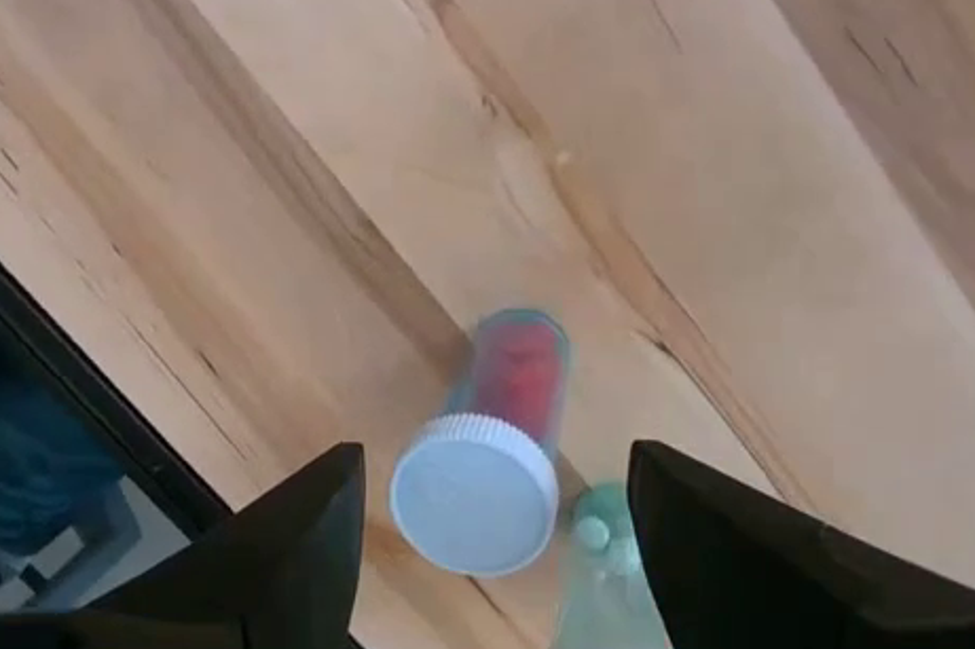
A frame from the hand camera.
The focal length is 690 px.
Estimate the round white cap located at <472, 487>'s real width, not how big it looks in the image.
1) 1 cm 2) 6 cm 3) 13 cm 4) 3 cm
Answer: 4
